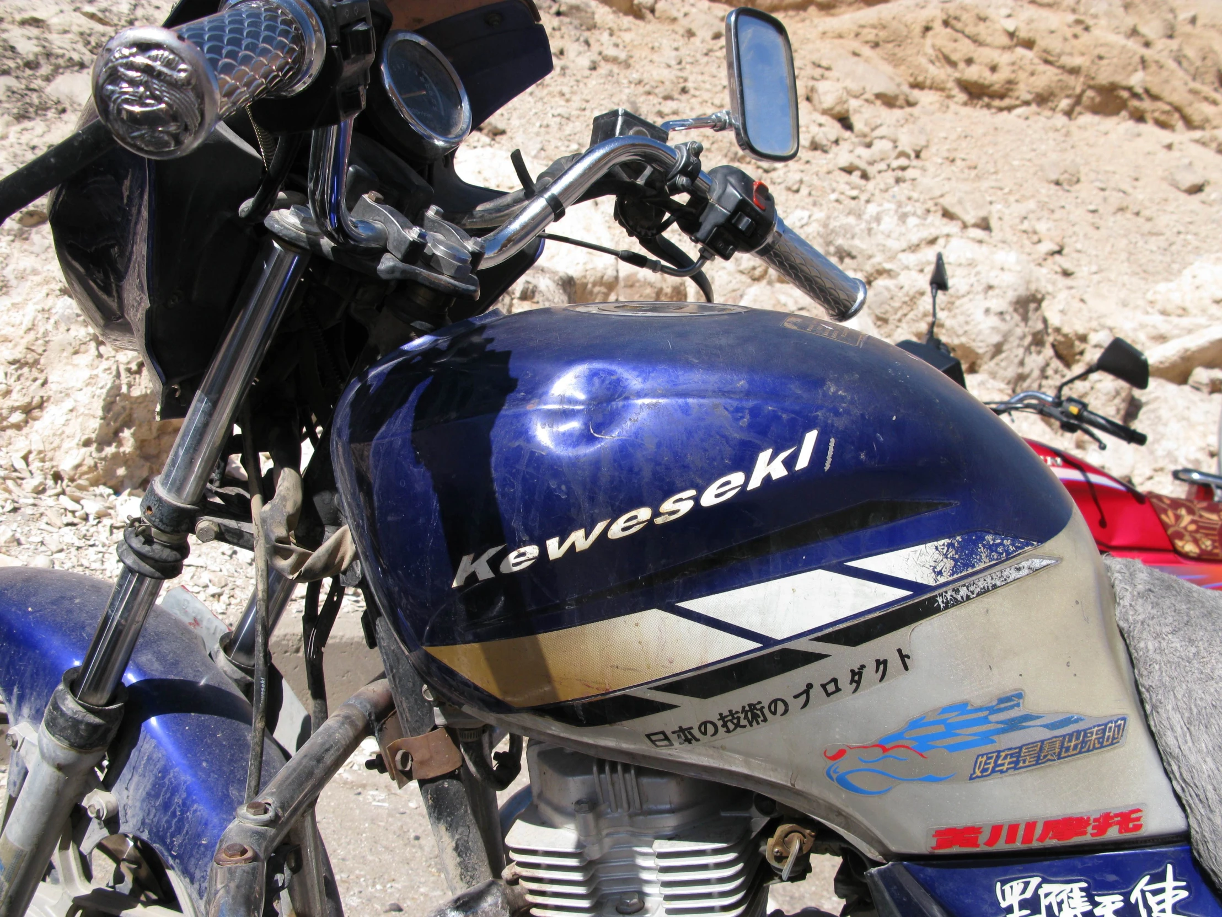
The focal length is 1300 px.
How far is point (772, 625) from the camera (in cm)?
84.7
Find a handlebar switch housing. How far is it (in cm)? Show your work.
Pixel: (733, 214)
Edge pixels: (714, 251), (753, 179)
Size in the image = sqrt((753 - 714)^2 + (251 - 179)^2) = 82 px
Physical size ≈ 6.8 cm
Distance from the camera = focal length * physical size / size in the image = 1300 * 6.8 / 82 = 107.8 cm
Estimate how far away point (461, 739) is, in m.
0.977
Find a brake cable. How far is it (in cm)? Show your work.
Pixel: (634, 257)
Edge pixels: (540, 236), (698, 270)
Size in the image = sqrt((698 - 540)^2 + (270 - 236)^2) = 162 px
Physical size ≈ 14.0 cm
Distance from the camera = focal length * physical size / size in the image = 1300 * 14.0 / 162 = 112.3 cm
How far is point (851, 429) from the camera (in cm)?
84.9
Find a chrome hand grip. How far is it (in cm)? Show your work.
Pixel: (812, 272)
Edge pixels: (767, 238), (859, 310)
Size in the image = sqrt((859 - 767)^2 + (310 - 238)^2) = 117 px
Physical size ≈ 10.4 cm
Distance from the camera = focal length * physical size / size in the image = 1300 * 10.4 / 117 = 115.6 cm
